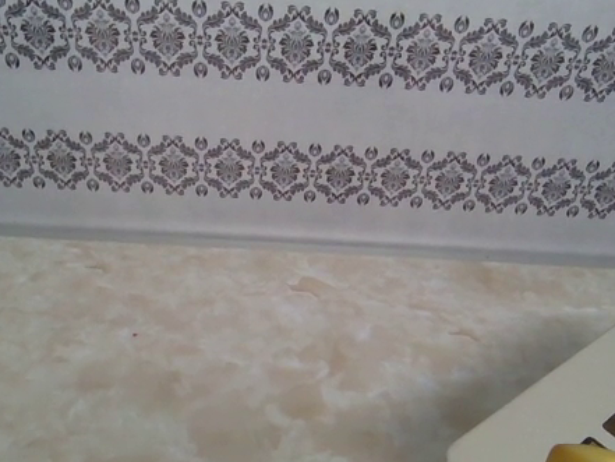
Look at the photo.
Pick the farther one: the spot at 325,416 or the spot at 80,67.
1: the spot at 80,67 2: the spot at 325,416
1
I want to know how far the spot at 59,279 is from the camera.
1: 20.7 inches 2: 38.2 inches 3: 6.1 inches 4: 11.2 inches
1
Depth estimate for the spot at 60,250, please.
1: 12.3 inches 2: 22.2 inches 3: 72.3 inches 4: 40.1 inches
2
